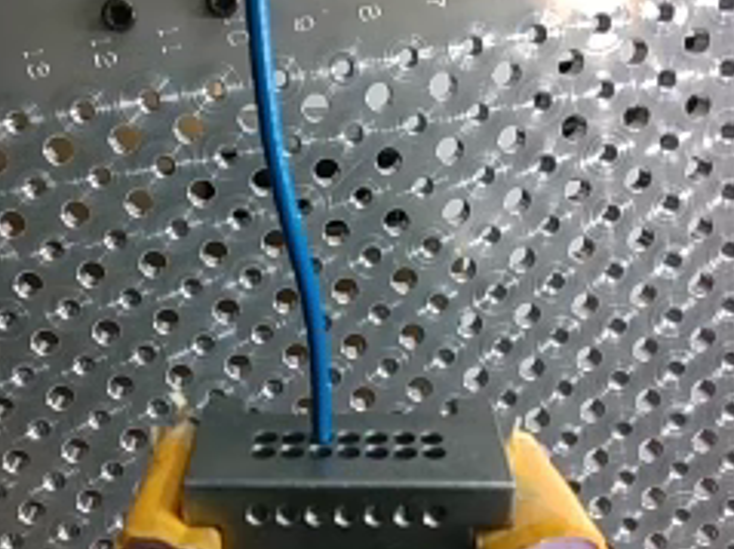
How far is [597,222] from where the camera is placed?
1.019 feet

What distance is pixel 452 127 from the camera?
0.296 metres

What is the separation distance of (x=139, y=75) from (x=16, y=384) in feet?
0.360

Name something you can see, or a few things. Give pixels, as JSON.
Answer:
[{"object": "grey connector", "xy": [348, 467]}, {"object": "blue cable", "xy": [287, 194]}]

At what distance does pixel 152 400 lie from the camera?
30.9cm

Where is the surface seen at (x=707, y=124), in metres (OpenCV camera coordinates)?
(0.109, -0.048, 0.306)

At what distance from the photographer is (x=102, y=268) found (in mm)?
295

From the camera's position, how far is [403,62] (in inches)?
11.46

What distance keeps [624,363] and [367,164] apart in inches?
4.58

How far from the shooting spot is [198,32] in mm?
279

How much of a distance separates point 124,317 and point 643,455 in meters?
0.192

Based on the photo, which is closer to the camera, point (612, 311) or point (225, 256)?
point (225, 256)

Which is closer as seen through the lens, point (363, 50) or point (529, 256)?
point (363, 50)

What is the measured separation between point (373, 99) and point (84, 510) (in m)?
0.172

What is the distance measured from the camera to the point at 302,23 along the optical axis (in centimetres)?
28.2

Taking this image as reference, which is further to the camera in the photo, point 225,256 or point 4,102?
point 225,256

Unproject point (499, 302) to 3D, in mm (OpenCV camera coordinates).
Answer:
(45, 9, 314)

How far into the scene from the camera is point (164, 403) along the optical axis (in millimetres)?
312
